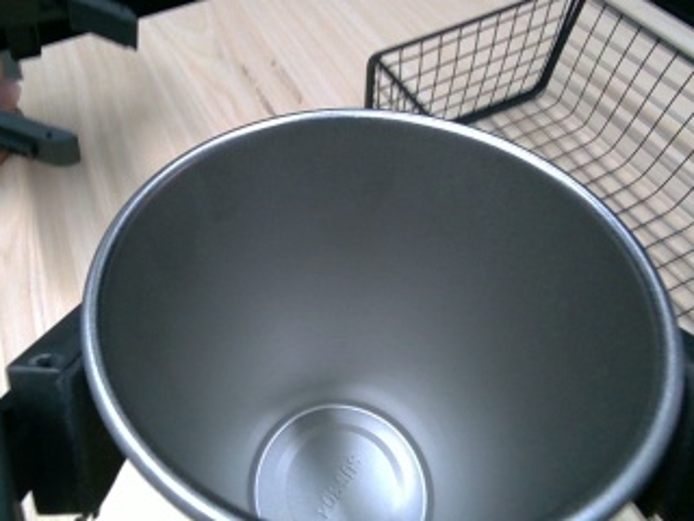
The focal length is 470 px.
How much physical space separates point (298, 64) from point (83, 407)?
1.167 feet

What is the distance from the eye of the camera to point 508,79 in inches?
14.38

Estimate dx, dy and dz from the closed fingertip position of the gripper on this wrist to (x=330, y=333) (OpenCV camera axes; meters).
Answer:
(-0.003, 0.013, 0.014)

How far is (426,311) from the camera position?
0.379 feet

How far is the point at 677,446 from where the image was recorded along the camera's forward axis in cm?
7.0

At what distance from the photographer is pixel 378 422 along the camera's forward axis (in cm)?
13.7

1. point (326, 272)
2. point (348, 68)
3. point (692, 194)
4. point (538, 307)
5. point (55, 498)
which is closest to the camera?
point (55, 498)

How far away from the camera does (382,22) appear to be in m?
0.403

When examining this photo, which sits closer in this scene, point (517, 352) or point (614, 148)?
point (517, 352)

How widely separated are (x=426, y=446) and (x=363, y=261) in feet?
0.174

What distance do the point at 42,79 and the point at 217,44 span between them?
145mm

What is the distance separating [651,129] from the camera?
0.335 m

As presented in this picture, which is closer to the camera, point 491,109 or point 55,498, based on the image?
point 55,498

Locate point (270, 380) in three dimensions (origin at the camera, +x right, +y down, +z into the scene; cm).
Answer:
(-2.1, 3.2, 12.4)

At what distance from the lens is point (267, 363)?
121 millimetres

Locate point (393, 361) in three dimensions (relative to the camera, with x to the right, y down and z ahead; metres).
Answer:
(0.012, 0.027, 0.129)

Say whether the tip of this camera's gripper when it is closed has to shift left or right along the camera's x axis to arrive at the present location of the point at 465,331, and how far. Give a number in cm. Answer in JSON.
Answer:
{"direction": "right", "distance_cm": 2.8}

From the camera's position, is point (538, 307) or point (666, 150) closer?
point (538, 307)

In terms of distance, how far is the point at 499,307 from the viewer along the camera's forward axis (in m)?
0.099

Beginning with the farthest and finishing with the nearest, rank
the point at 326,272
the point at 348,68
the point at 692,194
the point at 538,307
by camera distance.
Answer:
the point at 348,68 > the point at 692,194 > the point at 326,272 > the point at 538,307

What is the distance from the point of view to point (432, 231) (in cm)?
10.2

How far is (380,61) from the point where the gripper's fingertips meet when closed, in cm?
17.4

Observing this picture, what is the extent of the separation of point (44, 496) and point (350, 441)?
0.083m

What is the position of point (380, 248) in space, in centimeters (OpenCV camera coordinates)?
(0.7, -0.3, 10.9)

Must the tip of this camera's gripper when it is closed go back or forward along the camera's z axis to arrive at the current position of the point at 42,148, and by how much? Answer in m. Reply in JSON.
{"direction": "forward", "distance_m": 0.108}

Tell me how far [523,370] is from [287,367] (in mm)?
60
